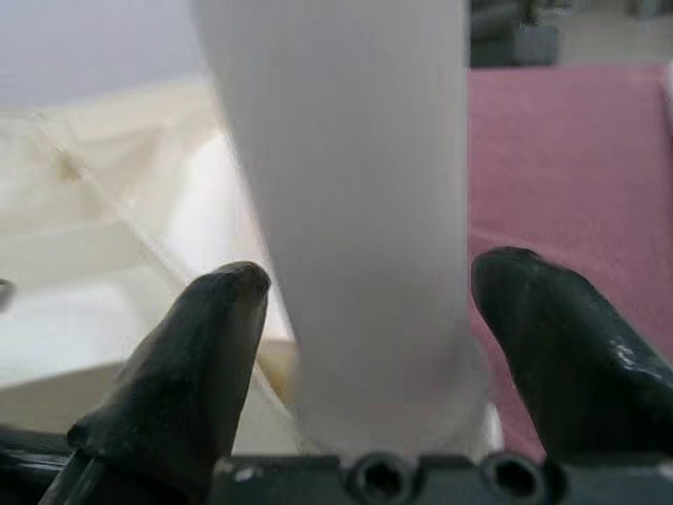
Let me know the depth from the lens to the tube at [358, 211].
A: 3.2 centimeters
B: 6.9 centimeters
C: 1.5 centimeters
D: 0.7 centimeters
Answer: B: 6.9 centimeters
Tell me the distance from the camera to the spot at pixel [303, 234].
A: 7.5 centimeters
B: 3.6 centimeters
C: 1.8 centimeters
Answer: A: 7.5 centimeters
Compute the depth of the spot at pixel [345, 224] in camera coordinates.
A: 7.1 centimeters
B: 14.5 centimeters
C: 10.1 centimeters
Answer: A: 7.1 centimeters
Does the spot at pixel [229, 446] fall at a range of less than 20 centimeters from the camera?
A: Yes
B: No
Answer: A: Yes
